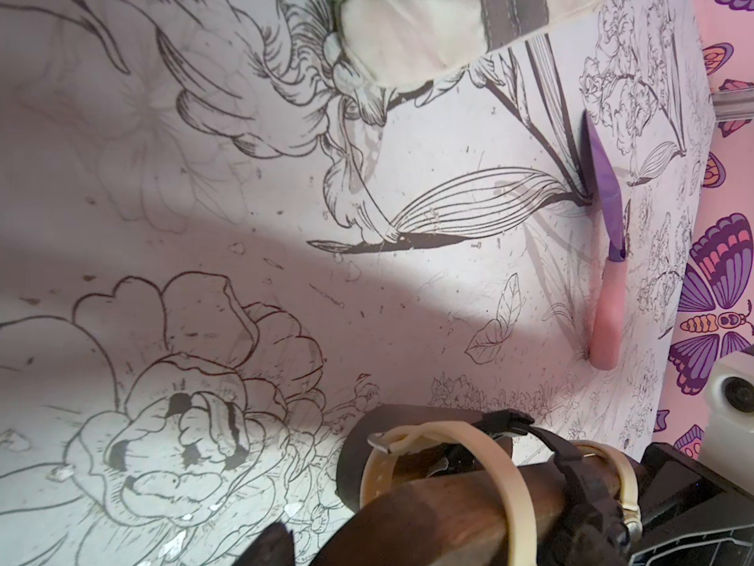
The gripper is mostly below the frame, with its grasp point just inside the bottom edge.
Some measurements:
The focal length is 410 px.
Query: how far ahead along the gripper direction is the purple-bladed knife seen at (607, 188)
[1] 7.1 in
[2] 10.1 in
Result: [2]
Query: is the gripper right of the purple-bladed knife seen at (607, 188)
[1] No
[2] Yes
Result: [1]
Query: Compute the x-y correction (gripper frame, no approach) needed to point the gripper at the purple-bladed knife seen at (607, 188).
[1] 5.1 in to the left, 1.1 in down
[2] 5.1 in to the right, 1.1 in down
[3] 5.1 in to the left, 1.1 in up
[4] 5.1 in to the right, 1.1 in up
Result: [4]
